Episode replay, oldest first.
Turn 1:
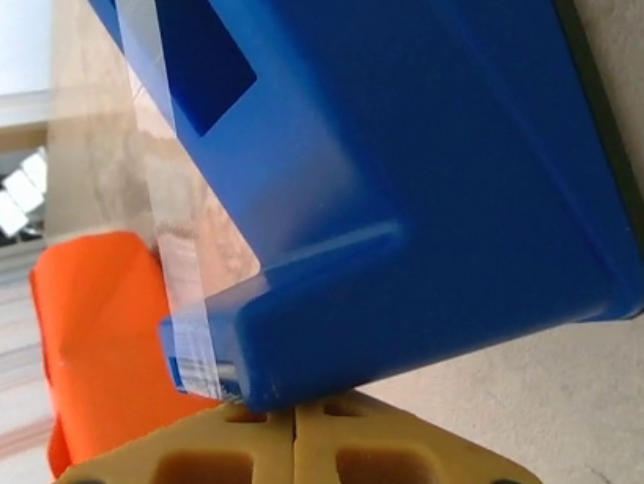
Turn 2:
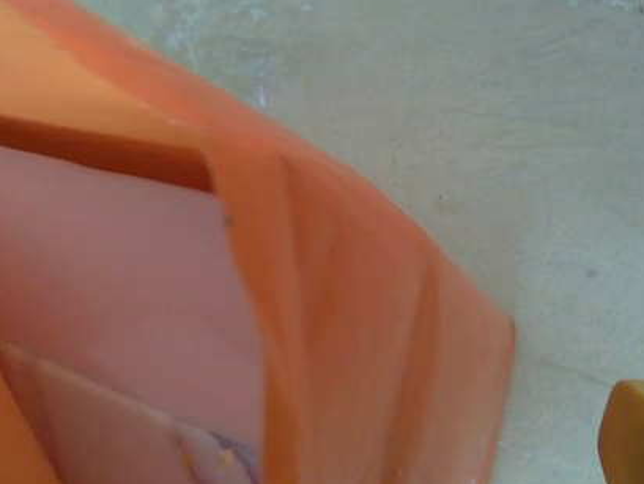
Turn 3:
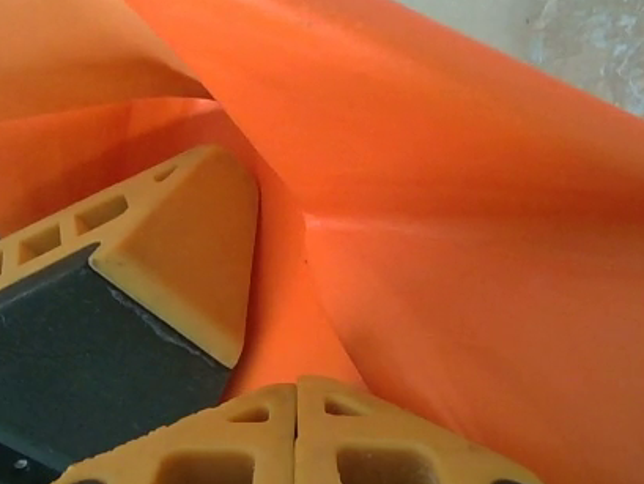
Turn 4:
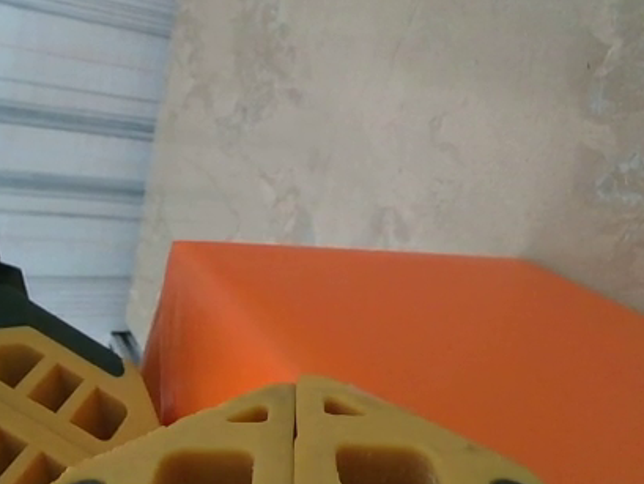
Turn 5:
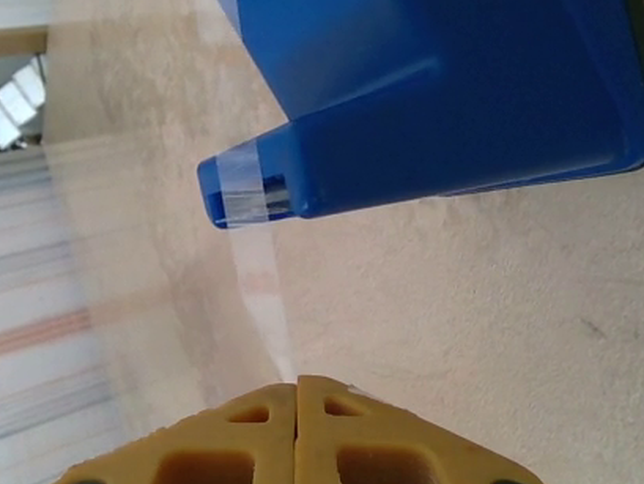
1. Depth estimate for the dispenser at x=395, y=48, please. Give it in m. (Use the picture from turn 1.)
Its depth is about 0.082 m.
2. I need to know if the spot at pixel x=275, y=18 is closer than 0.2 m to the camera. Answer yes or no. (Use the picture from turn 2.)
No.
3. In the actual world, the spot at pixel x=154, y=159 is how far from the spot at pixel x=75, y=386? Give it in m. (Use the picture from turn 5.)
approx 0.604 m
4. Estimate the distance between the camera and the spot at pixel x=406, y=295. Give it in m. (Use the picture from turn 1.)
It's roughly 0.081 m from the lens.
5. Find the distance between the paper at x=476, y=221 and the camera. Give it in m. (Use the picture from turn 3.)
The depth is 0.084 m.
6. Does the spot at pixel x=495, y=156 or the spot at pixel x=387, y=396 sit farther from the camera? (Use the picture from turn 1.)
The farther one is the spot at pixel x=387, y=396.
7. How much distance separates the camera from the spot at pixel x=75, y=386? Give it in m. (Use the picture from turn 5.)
I'd say 0.880 m.
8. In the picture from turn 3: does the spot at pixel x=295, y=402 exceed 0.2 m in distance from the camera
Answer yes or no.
No.
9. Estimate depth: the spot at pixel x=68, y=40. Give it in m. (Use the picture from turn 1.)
The spot at pixel x=68, y=40 sits about 0.456 m away.
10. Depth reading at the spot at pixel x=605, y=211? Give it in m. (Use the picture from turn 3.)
That's 0.077 m.
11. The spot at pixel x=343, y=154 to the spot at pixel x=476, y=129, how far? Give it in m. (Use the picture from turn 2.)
~0.056 m
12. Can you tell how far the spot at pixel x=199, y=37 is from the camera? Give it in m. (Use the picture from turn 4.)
Approximately 0.554 m.
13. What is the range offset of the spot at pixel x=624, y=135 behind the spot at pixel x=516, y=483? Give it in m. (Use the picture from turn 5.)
The spot at pixel x=624, y=135 is farther by 0.034 m.
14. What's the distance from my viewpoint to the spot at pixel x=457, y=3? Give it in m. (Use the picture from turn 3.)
0.276 m.
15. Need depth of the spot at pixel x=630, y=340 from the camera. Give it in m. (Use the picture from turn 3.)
That's 0.083 m.
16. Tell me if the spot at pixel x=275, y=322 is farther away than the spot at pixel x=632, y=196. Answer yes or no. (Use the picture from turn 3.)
Yes.
